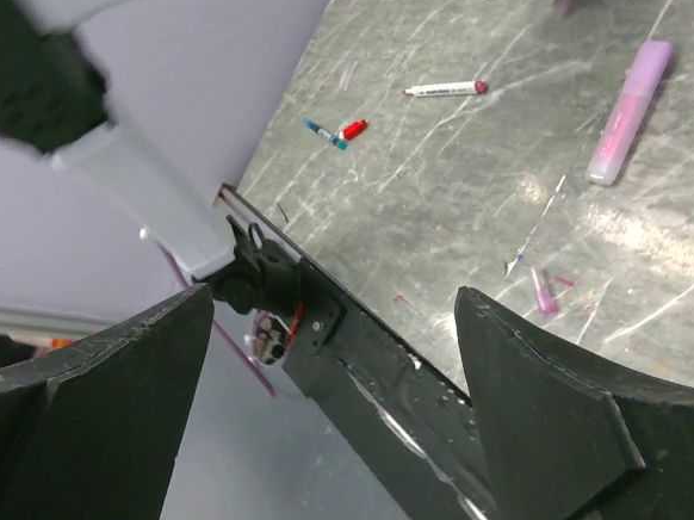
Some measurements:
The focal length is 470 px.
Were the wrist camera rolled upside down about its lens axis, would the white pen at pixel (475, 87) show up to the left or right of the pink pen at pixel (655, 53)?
Right.
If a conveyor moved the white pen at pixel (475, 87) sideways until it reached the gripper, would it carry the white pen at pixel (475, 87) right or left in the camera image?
Left.
